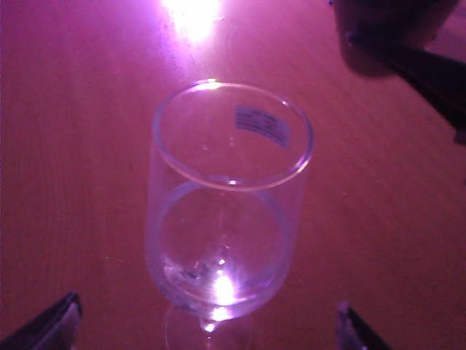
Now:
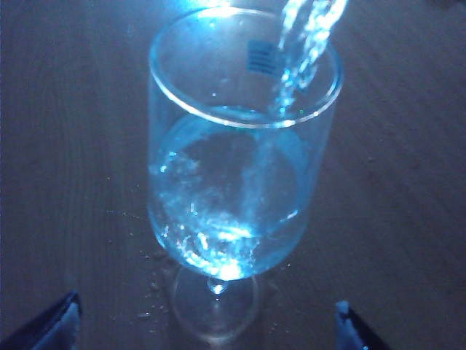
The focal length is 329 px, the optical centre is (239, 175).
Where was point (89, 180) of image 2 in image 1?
[72, 225]
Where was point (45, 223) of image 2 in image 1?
[27, 270]
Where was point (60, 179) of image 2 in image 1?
[43, 225]
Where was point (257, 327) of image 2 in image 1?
out of view
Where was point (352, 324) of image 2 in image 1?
on the gripper
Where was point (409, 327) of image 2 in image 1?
out of view
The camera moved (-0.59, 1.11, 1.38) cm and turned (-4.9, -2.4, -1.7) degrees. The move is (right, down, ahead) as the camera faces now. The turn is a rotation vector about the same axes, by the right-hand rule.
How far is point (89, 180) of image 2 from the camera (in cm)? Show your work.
Match in image 1: (72, 225)
Lens distortion: small
With the camera's turn undone = (72, 225) rotated by (4.9, 2.4, 1.7) degrees = (89, 191)
Disparity in y = 191 - 180 = 11 px
Pixels from centre = 191 - 175 = 16 px
Depth = (focal length · move down - pixels from centre · move ahead) / disparity = (329 · 1.11 - 16 · 1.38) / 11 = (365.19 - 22.08) / 11 = 343.11 / 11 = 31.2 cm
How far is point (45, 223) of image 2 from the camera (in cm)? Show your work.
Match in image 1: (27, 270)
Lens distortion: small
With the camera's turn undone = (27, 270) rotated by (4.9, 2.4, 1.7) degrees = (48, 232)
Disparity in y = 232 - 223 = 9 px, too small to triangulate
Estimated depth ≈ 29.4 cm
